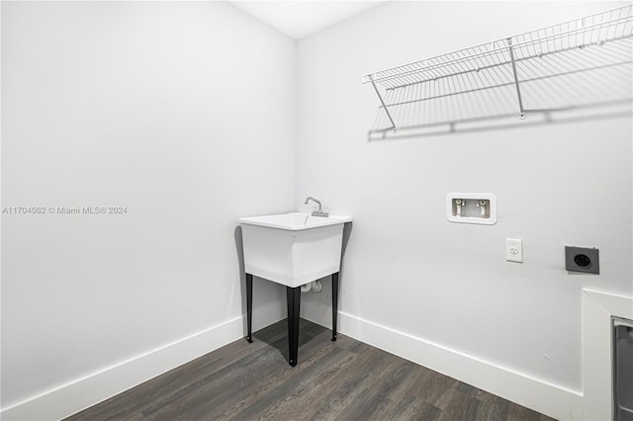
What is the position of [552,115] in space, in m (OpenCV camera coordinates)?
(1.05, -0.43, 1.41)

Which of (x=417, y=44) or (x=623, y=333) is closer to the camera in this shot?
(x=623, y=333)

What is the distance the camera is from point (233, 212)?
209cm

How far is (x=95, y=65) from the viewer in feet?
4.82

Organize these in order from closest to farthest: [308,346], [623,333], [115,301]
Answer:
[623,333] → [115,301] → [308,346]

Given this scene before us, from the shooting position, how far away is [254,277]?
7.27 feet

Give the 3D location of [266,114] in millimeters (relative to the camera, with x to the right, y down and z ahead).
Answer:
(-360, -695, 2270)

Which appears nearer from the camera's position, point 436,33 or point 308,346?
point 436,33

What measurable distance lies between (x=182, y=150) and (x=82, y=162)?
0.49 metres

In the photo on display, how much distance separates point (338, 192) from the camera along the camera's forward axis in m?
2.22

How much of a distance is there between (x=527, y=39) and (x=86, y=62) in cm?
205

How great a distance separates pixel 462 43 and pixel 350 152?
2.86 feet

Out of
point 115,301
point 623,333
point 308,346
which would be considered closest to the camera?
point 623,333

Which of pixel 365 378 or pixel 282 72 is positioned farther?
pixel 282 72

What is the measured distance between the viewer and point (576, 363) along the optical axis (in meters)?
1.38

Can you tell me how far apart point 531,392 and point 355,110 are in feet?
5.95

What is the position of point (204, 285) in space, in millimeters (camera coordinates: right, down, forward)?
(-688, 458, 1931)

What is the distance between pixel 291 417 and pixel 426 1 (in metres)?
2.26

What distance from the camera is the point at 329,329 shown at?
2285 mm

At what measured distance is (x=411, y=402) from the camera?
4.99 ft

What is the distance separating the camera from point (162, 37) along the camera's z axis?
170 cm

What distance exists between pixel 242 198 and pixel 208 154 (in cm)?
37

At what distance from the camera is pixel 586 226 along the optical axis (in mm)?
1343
